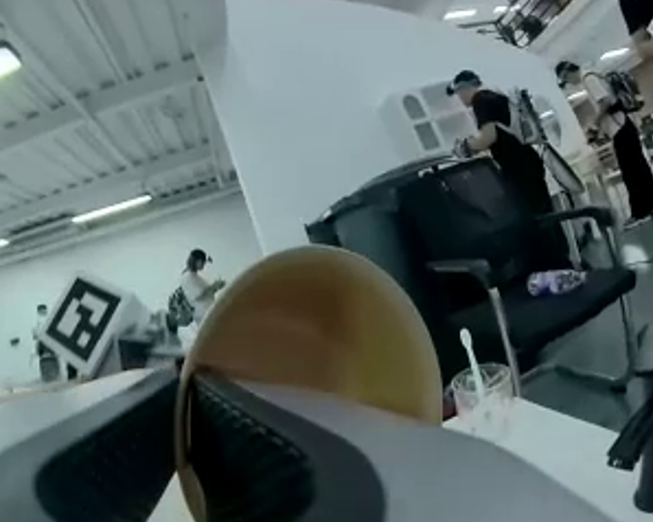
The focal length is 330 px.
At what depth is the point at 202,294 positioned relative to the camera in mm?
3413

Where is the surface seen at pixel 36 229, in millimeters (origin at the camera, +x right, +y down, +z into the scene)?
(-4047, -331, 3482)

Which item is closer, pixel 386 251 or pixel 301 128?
pixel 386 251

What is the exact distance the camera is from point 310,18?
277.2 centimetres

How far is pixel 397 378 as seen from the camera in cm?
16.5

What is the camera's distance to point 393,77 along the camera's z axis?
9.440 ft

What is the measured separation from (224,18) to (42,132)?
1.78m

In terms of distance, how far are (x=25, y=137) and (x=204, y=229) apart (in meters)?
3.02

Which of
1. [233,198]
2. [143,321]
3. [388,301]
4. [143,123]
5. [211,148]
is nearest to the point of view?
[388,301]

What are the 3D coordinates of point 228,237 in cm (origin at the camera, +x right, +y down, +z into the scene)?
(-142.4, -32.8, 482.9)

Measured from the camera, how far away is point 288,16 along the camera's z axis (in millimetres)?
2712

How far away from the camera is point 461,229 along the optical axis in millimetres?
1375

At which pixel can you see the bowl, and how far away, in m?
(314,319), 0.151 m

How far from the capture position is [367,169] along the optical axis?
2.69 m

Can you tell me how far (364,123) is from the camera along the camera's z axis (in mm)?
2736

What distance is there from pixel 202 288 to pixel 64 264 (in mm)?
2382

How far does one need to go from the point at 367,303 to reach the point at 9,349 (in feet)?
18.40

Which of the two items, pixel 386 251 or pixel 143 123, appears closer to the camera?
pixel 386 251
